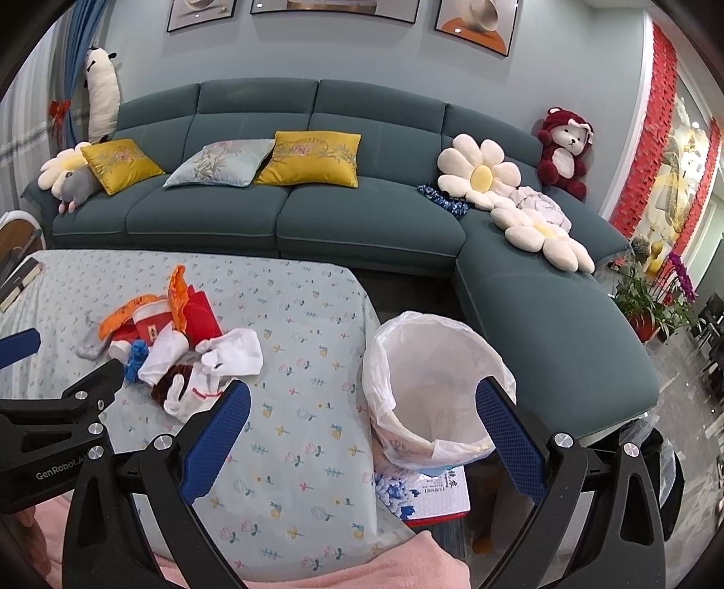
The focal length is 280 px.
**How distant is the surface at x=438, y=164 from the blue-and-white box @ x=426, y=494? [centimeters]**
143.2 cm

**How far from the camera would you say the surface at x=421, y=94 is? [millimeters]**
1275 mm

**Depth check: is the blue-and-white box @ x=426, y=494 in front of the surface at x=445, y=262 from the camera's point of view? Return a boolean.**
true

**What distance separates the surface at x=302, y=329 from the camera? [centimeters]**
46.9 cm

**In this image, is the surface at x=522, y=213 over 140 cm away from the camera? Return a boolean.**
false

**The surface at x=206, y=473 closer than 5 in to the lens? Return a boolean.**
true

